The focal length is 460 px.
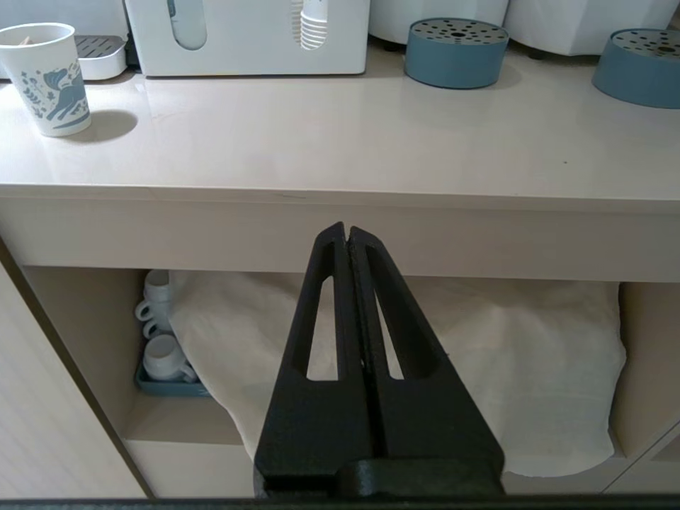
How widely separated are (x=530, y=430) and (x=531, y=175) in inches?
18.58

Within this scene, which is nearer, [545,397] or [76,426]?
[76,426]

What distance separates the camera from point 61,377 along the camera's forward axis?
0.560 meters

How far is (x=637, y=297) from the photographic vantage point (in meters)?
0.722

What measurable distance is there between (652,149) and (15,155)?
60.5 cm

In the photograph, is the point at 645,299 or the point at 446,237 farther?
the point at 645,299

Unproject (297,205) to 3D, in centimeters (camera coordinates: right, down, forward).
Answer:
(-3.7, -4.2, 39.5)

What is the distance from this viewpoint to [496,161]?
17.11 inches

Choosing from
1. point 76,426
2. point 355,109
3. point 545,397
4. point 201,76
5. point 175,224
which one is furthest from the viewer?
point 545,397

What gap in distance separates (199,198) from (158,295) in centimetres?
40.0

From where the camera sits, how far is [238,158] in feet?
1.379

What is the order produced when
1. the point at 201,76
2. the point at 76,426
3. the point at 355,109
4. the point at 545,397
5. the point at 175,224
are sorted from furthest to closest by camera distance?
the point at 545,397
the point at 76,426
the point at 201,76
the point at 355,109
the point at 175,224

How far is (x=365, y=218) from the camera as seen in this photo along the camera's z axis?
407 mm

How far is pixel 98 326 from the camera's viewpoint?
62.4cm

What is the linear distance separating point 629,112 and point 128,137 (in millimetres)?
529

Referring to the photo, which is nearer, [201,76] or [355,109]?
[355,109]

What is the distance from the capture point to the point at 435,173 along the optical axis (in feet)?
1.362

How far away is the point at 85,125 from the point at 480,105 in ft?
1.381

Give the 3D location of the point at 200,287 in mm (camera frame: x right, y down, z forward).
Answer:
(-219, 50, 708)

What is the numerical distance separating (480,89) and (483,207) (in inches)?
8.92

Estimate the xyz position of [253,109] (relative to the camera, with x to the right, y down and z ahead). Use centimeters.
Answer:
(-9.5, -15.9, 50.0)

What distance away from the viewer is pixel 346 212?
0.401m

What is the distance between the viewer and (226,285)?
704mm
